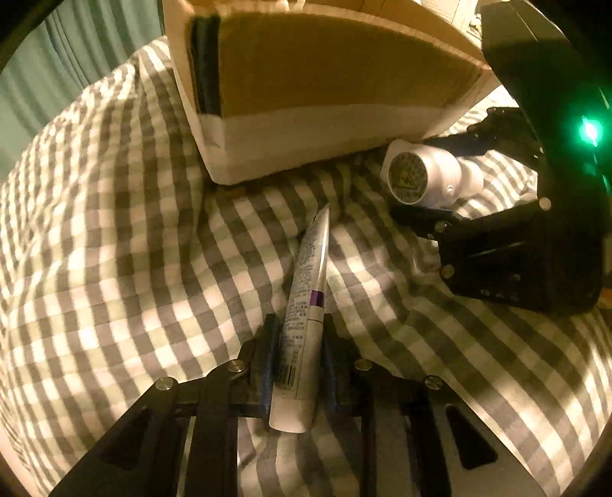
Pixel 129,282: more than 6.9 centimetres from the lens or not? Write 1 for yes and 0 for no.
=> 1
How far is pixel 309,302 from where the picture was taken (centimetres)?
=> 10.1 centimetres
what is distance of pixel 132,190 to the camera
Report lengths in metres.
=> 0.125 metres
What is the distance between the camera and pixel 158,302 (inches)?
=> 4.7 inches
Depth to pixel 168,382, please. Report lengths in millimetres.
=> 63 millimetres
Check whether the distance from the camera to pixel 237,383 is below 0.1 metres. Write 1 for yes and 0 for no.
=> 1
